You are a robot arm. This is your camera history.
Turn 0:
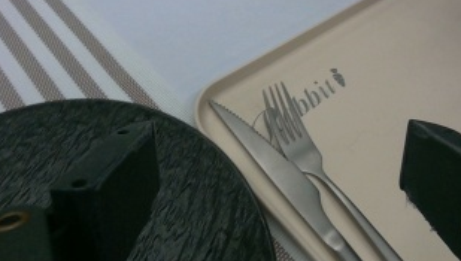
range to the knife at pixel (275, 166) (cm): 21.1
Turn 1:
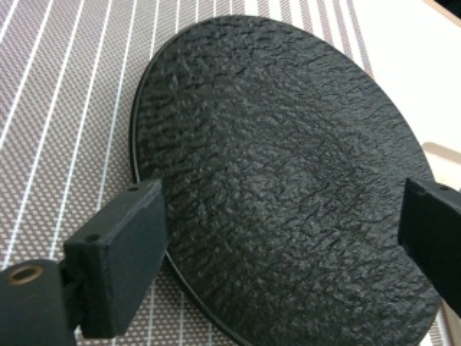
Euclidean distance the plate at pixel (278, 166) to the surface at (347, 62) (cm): 11.4
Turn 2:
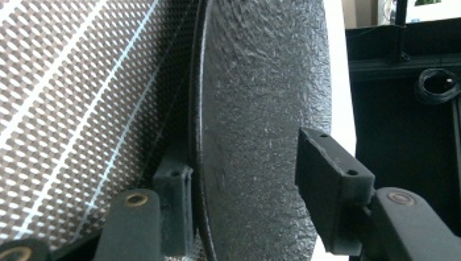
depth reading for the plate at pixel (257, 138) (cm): 13.2
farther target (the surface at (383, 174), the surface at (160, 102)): surface at (383, 174)
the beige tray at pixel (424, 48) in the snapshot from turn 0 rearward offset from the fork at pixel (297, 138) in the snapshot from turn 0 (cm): 6.6
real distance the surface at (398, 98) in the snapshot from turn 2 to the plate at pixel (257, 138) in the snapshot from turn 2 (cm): 154.2
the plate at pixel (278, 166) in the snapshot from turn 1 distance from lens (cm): 17.5
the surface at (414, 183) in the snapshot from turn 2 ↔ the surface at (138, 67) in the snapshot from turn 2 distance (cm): 149.6
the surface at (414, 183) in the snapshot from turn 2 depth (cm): 128.7
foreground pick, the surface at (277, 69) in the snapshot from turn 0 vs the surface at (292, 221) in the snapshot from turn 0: surface at (292, 221) in the snapshot from turn 0
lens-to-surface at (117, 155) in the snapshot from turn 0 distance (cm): 7.7
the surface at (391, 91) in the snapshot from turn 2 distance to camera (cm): 144.7
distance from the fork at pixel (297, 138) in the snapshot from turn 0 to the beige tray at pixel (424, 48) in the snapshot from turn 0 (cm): 17.4
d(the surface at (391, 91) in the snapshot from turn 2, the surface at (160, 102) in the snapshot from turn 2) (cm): 160.1
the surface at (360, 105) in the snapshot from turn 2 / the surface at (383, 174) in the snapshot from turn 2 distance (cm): 37.4
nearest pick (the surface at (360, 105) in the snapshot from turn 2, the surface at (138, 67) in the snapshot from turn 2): surface at (138, 67) in the snapshot from turn 2
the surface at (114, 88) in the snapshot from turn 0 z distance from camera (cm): 24.3
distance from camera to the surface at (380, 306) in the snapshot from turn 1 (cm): 15.7
